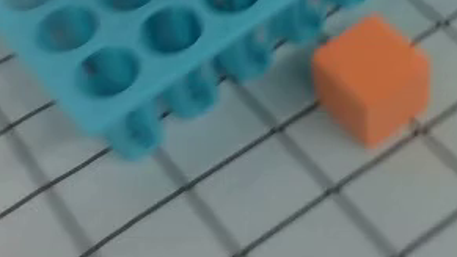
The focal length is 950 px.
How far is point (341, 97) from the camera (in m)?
0.400
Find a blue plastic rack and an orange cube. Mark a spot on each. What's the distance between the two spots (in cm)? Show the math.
Blue plastic rack: at (189, 3), depth ≈ 40.7 cm
Orange cube: at (369, 74), depth ≈ 39.0 cm
Difference across the image ≈ 8.1 cm
Depth difference = 40.7 − 39.0 = 1.7 cm
Distance = √(difference across the image² + depth difference²) = √(8.1² + 1.7²) = 8.3 cm
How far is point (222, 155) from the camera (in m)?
0.415
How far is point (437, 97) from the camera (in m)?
0.421
